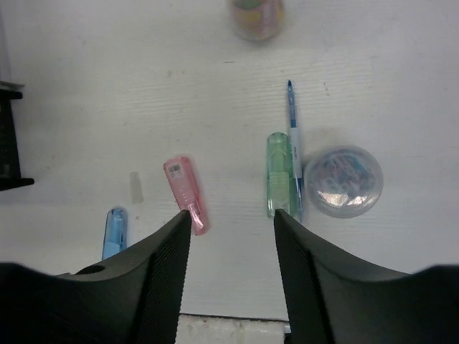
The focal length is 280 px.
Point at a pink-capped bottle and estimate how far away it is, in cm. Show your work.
Pixel: (177, 168)
Edge pixels: (174, 158), (203, 234)
Apparent size = √((203 - 174)² + (234 - 158)²) = 81 px
Physical size ≈ 8.5 cm
Distance from the camera = focal length × physical size / apparent size = 280 × 8.5 / 81 = 29.4 cm
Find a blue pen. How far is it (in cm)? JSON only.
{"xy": [294, 129], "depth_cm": 26.8}
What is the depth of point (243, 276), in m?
0.305
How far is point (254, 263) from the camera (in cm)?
30.0
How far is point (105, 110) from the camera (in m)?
0.305
